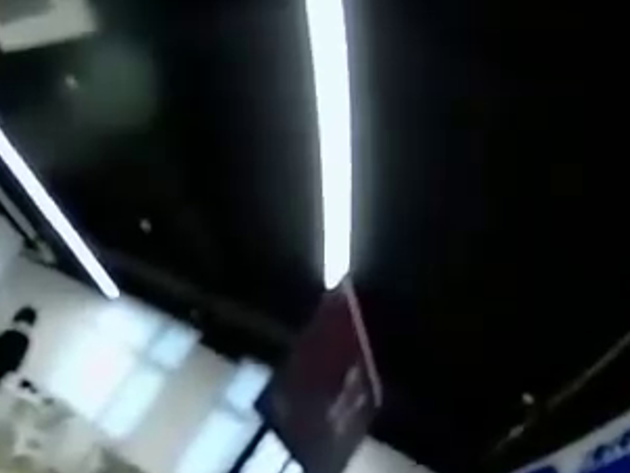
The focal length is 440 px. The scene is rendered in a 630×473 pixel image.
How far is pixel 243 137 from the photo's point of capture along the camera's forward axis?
2.601 meters

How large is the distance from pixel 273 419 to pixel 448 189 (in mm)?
1751

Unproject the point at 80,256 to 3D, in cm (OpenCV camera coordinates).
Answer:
(-250.0, 11.4, 429.1)

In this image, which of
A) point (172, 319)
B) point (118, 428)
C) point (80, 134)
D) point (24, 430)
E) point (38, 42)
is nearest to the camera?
point (38, 42)

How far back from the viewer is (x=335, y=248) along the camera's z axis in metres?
2.353

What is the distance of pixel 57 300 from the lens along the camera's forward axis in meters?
4.695

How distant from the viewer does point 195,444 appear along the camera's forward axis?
12.570 ft

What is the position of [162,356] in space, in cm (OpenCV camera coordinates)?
(-166.0, 129.2, 444.0)

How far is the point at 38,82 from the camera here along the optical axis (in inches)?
106.76

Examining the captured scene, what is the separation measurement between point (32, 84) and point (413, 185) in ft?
9.036

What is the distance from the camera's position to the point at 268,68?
2172 mm

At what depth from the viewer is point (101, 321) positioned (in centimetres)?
459.9

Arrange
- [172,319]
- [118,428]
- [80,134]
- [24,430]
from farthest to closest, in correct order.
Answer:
[172,319]
[118,428]
[80,134]
[24,430]

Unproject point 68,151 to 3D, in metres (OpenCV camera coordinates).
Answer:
(-2.013, -0.856, 3.327)

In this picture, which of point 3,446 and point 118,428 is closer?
point 3,446

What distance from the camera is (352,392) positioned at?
105.1cm

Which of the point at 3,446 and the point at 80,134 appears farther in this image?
the point at 80,134

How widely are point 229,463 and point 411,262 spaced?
2687 mm

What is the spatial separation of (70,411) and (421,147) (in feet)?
9.410

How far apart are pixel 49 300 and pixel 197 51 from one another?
4023 mm

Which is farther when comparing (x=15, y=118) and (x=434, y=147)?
(x=15, y=118)

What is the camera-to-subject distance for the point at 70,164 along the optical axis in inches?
136.25

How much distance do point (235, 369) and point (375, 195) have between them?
2.879 meters
